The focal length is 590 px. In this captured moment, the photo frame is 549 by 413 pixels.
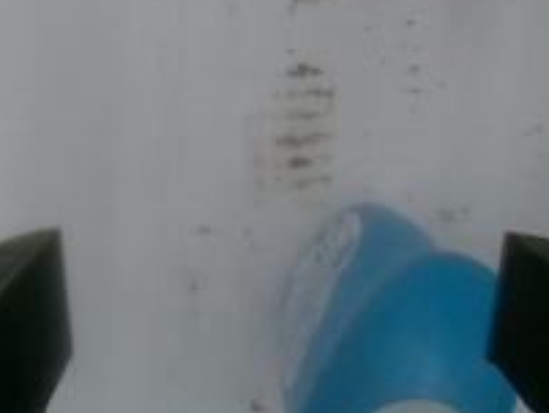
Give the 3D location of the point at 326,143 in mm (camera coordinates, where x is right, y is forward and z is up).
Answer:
(26, 307, 31)

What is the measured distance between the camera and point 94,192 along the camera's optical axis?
0.31 meters

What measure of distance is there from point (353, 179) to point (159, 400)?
0.16 m

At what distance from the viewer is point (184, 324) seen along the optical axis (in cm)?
31.5

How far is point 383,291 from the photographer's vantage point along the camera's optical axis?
16.8 centimetres

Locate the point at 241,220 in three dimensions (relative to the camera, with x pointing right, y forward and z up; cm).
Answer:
(-1.8, 31.0, -0.7)

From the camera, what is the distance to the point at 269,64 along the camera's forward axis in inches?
11.89

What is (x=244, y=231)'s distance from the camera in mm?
311

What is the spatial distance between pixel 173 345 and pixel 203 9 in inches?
6.93

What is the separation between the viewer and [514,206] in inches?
12.29

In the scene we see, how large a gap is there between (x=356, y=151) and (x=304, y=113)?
33 mm

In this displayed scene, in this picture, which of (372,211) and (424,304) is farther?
(372,211)

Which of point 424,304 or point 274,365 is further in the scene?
point 274,365

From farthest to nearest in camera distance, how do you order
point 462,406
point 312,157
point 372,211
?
1. point 312,157
2. point 372,211
3. point 462,406

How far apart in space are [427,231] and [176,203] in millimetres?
131

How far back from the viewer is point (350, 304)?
178 mm

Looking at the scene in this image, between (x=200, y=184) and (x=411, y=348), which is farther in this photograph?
(x=200, y=184)

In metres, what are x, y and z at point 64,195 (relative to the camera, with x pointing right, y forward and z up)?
(-0.112, 0.307, 0.006)

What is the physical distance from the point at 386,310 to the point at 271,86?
170mm

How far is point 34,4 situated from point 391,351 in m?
0.25

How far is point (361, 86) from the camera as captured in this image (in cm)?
30.4

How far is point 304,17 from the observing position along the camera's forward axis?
30.0 cm

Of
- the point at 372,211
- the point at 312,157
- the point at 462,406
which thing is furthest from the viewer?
the point at 312,157
